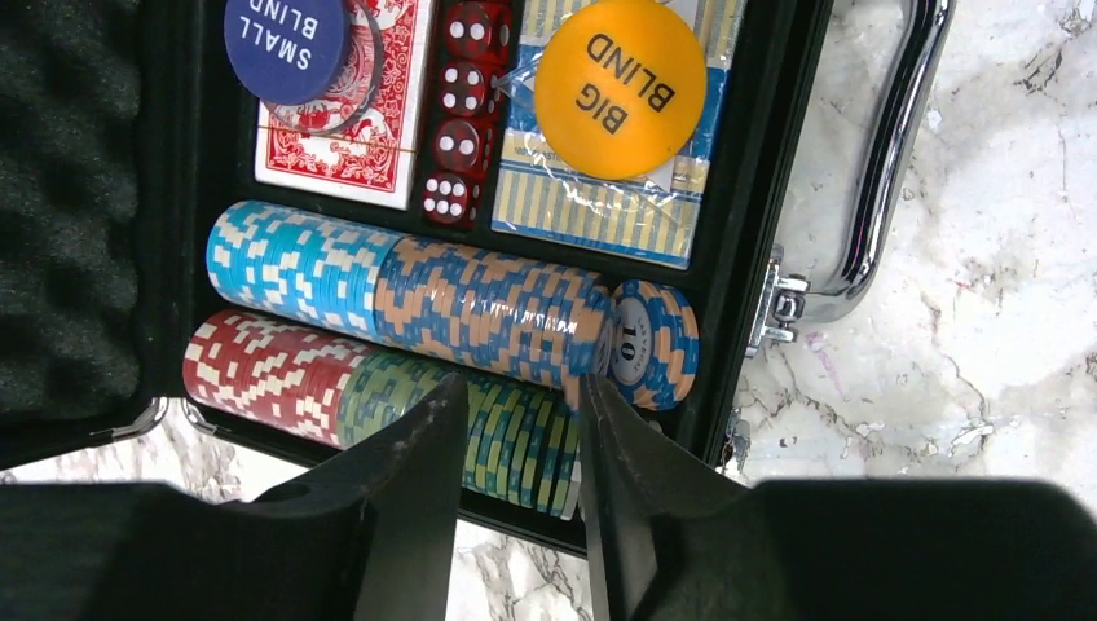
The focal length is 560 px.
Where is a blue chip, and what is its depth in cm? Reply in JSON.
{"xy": [287, 35], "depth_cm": 18.5}
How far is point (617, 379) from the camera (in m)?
0.176
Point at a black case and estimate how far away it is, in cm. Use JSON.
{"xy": [115, 71], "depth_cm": 19.0}
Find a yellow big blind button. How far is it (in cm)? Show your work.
Position in the image: (622, 74)
Edge pixels: (534, 89), (705, 89)
Size in the image = 705 - 534 = 171 px
Physical size ≈ 4.8 cm
Depth = focal length * physical size / size in the image = 560 * 4.8 / 171 = 15.7 cm
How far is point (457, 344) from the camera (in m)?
0.176
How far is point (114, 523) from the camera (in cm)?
3.2
